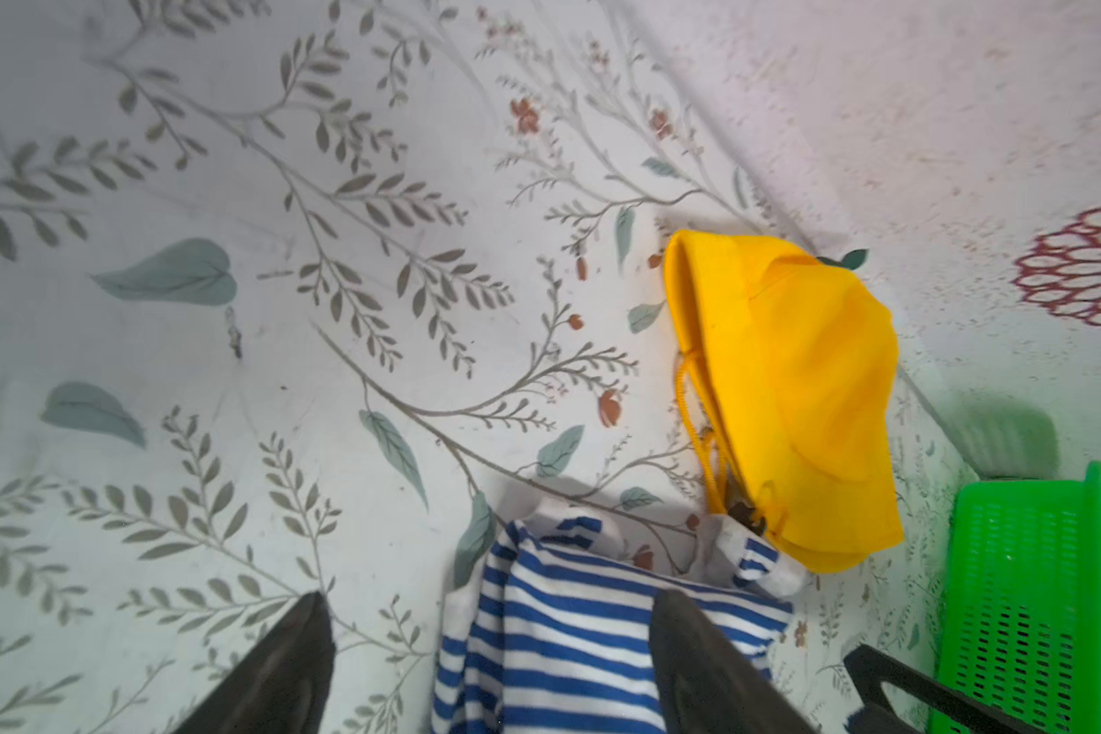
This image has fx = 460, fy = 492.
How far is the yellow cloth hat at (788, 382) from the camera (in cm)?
27.9
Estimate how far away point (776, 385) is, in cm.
25.1
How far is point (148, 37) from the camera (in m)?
0.12
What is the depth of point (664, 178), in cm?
23.9
